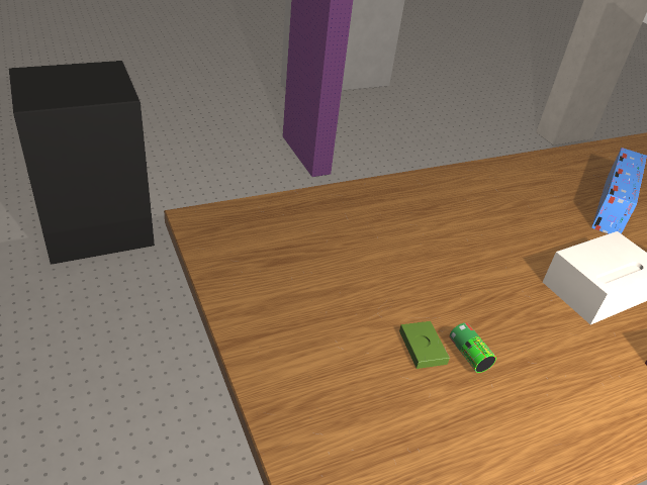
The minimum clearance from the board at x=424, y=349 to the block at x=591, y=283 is 23.0cm.
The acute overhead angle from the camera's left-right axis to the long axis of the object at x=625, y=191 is 62 deg.
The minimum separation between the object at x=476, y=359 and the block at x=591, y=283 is 19.0cm.
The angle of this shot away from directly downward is 51 deg.
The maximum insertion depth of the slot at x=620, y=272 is 0.7cm.
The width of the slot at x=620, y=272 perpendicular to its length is 1.8cm.
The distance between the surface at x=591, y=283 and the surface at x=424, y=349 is 27.5cm.
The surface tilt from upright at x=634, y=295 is 0 deg.
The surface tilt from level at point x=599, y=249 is 0 deg.
